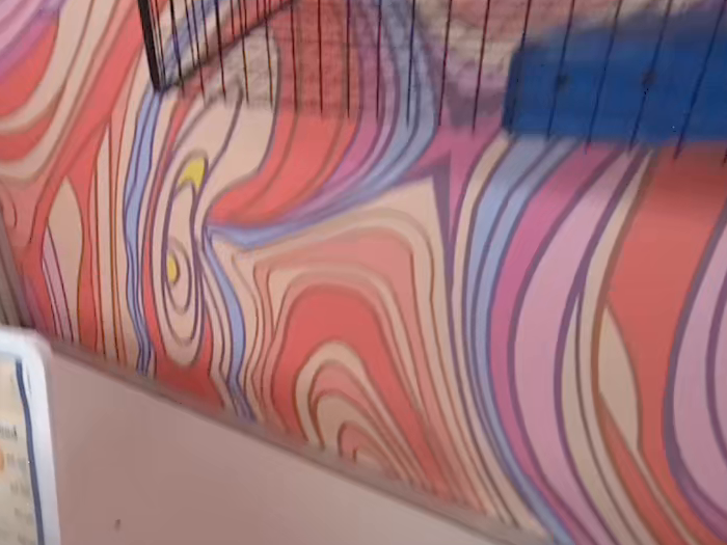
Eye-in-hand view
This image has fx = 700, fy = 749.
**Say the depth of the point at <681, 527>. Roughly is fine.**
60 centimeters

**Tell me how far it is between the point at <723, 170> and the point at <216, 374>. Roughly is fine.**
44 centimeters

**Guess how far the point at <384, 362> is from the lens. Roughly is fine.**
65 centimeters

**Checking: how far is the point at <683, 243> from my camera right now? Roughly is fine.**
53 centimeters

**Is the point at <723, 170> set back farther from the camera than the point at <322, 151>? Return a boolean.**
false

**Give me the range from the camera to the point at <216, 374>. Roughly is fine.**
74 centimeters

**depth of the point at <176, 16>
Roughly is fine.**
59 centimeters

